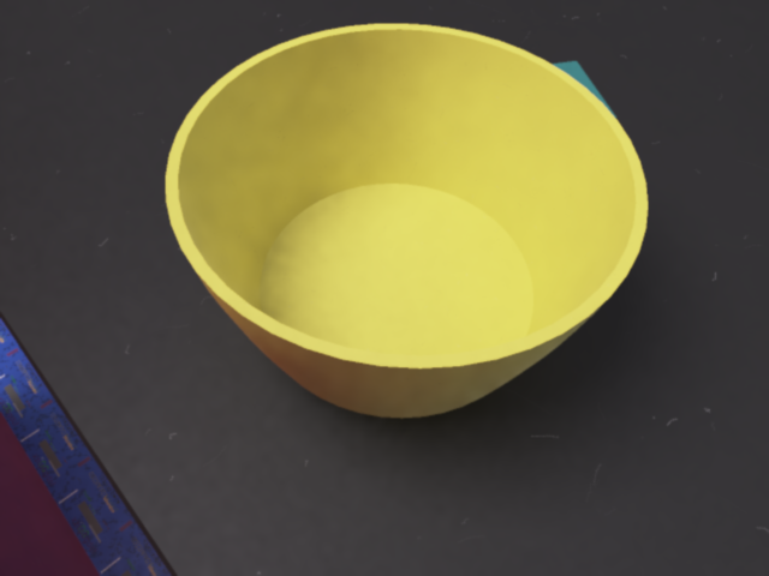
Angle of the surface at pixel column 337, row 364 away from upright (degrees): 7°
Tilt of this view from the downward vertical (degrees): 35°
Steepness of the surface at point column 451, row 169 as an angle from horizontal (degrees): 74°
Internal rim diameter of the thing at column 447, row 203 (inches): 7.2 inches
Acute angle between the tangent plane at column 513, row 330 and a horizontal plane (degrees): 0°
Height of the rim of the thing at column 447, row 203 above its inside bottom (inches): 3.4 inches
